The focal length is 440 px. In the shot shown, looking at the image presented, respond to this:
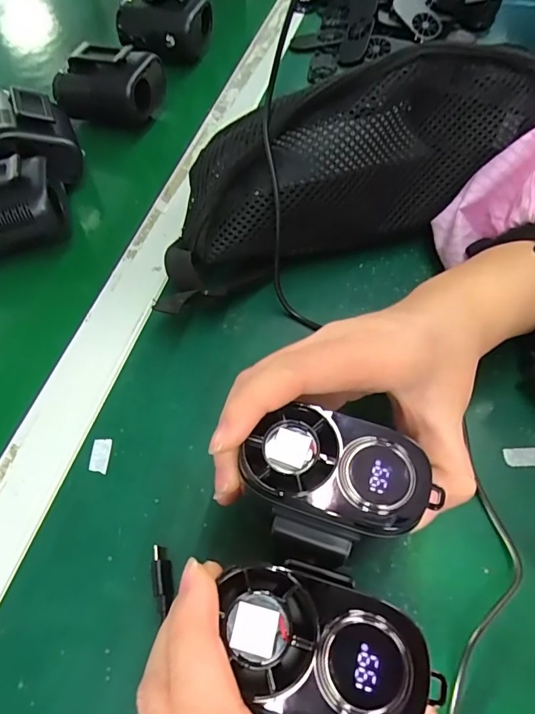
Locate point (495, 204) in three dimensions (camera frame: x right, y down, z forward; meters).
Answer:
(0.142, -0.094, 0.293)

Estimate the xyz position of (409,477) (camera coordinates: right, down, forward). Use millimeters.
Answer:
(48, 41, 147)

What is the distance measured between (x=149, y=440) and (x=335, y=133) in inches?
8.08

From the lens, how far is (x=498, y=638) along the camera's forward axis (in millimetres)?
193

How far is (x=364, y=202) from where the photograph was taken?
291 millimetres

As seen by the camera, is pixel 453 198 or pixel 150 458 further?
pixel 453 198

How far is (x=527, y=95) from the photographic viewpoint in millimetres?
288

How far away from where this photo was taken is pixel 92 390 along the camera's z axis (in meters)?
0.256

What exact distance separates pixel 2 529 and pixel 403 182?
312 millimetres

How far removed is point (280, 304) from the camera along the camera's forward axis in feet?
0.964

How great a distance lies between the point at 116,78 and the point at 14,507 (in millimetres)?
352

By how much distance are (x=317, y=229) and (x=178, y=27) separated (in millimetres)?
316

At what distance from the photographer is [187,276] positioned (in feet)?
0.898

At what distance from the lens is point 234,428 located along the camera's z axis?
0.149 m

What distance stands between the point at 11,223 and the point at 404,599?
33.0 cm

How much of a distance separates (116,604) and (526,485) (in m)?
0.214

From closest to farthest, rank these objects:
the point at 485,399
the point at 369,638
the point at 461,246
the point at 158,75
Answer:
the point at 369,638 → the point at 485,399 → the point at 461,246 → the point at 158,75

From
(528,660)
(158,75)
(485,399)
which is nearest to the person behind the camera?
(528,660)

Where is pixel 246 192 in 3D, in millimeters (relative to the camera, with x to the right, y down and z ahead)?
(-13, -98, 271)

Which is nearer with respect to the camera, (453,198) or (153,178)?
(453,198)

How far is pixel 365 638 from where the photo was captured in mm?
120

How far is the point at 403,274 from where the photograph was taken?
1.023 feet

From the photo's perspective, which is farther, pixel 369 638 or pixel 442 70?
pixel 442 70
